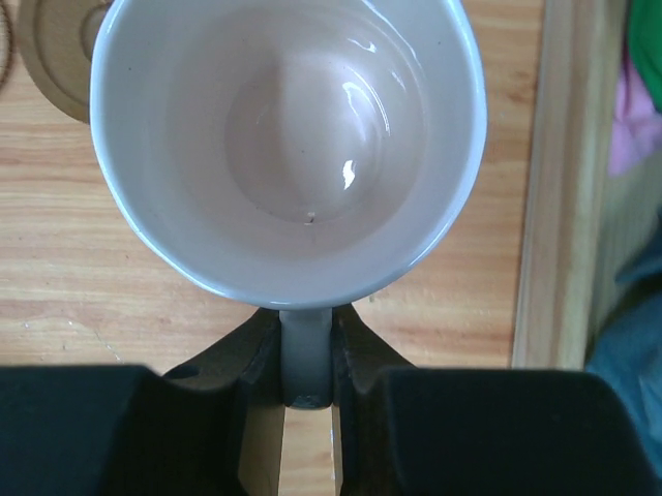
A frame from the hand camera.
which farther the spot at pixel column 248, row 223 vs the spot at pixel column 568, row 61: the spot at pixel column 568, row 61
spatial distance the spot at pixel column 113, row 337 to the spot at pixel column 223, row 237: 21.3 centimeters
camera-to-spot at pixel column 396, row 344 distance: 28.1 centimeters
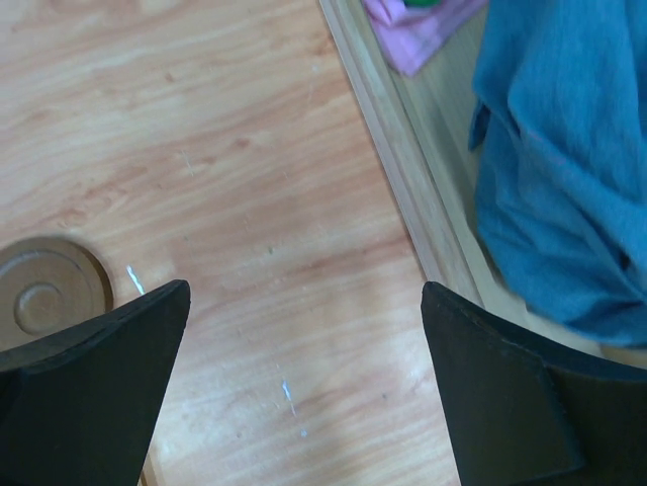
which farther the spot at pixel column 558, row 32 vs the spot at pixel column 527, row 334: the spot at pixel column 558, row 32
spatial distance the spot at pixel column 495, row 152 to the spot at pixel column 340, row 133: 12.0 centimeters
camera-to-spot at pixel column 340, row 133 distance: 30.7 centimeters
